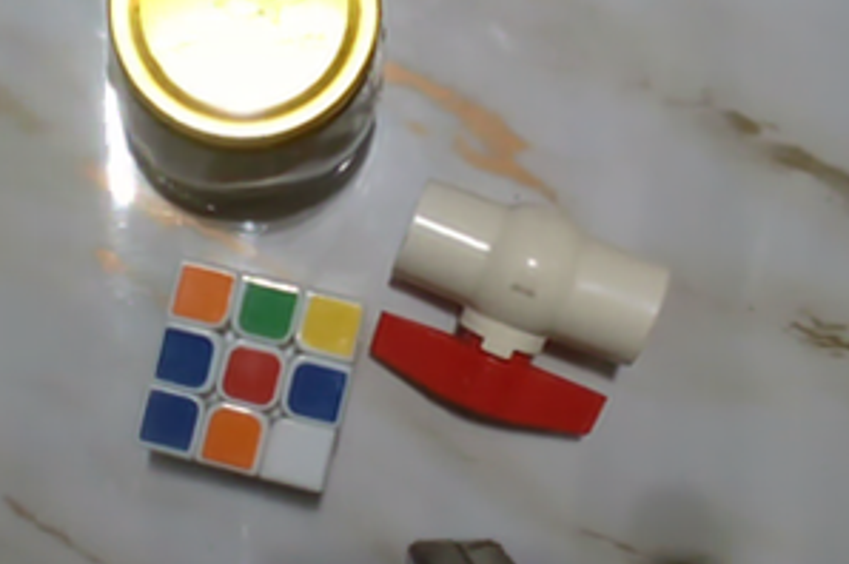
I need the width of the colour cube at <260, 337>.
Options: 23.1 centimeters | 11.0 centimeters | 5.2 centimeters
5.2 centimeters
The colour cube at <260, 337> is how far from the camera?
Options: 35.8 centimeters | 63.4 centimeters
35.8 centimeters
Quick check: how far is the colour cube at <260, 337> from the gold-lidded jar at <240, 9>?
Options: 2.6 centimeters | 4.9 centimeters | 9.0 centimeters | 1.4 centimeters
9.0 centimeters
